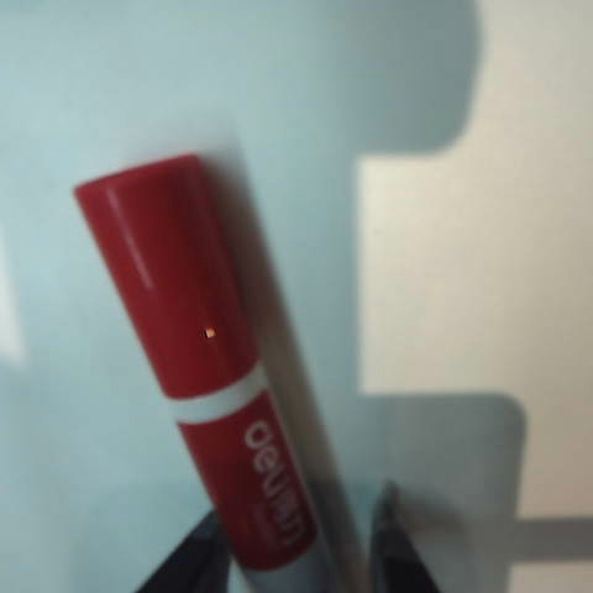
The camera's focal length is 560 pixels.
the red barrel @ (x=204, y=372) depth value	7.5 centimetres
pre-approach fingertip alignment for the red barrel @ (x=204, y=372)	left: 1.1 centimetres, up: 3.4 centimetres
